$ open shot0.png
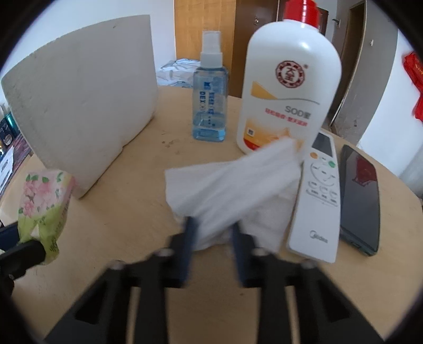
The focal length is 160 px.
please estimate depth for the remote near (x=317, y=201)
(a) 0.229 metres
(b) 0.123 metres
b
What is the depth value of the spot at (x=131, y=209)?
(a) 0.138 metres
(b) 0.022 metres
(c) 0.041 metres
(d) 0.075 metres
a
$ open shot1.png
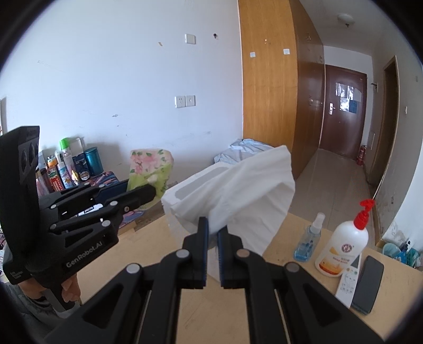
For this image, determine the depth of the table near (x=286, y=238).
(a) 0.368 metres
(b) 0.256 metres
a
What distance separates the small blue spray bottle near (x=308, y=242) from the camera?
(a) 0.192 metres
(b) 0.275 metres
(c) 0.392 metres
b
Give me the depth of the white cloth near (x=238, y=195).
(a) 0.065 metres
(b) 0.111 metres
b
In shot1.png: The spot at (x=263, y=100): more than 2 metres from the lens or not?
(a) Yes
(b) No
b
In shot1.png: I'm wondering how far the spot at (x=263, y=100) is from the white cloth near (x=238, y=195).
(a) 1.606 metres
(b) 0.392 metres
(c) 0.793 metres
a
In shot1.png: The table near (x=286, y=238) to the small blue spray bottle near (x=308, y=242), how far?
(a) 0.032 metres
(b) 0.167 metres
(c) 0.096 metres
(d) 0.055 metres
c
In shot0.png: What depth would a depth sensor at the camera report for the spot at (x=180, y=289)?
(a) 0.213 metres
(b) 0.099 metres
b
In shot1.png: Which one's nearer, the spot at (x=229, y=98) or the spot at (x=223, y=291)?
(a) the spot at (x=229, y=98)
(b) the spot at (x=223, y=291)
b
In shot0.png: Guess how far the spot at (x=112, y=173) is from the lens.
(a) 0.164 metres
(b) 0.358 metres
a
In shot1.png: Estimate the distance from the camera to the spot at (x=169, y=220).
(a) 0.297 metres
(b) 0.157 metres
a
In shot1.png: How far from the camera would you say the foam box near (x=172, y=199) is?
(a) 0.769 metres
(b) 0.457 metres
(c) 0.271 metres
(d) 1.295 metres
c
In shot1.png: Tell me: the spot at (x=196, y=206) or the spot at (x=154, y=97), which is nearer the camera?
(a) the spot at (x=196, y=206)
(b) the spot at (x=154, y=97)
a
